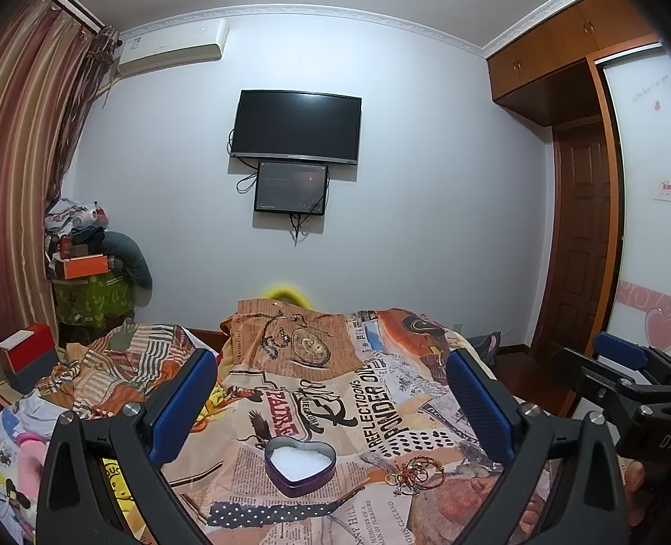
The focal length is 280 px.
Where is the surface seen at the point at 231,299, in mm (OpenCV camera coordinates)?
(-641, 165, 1604)

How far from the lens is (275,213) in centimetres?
155.1

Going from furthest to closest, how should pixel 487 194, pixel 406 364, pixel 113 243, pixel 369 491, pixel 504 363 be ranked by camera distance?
pixel 504 363
pixel 487 194
pixel 113 243
pixel 406 364
pixel 369 491

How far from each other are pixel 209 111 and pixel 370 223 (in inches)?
49.56

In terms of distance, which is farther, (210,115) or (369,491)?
(210,115)

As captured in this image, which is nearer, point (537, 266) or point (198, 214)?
point (198, 214)

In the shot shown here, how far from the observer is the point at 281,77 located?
1391 millimetres

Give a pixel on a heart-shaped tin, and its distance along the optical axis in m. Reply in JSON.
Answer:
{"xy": [300, 465], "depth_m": 0.305}

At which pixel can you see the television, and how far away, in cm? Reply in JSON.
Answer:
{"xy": [296, 126], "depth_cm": 140.4}

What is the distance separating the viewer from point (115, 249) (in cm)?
117.9

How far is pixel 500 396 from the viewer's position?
0.074 meters

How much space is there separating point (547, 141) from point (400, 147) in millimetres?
1534

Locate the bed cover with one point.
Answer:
(331,396)

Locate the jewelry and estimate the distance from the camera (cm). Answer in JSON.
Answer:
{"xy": [413, 473], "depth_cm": 28.0}

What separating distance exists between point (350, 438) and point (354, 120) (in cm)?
157.6

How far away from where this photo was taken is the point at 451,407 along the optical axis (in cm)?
46.5

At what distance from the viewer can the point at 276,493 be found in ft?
0.864

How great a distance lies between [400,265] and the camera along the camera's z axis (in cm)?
171.0

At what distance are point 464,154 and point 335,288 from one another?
4.242 feet

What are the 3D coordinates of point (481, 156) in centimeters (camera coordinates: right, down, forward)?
(106.0, -83.8, 165.3)

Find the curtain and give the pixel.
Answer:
(14, 186)

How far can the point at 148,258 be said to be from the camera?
4.827 feet
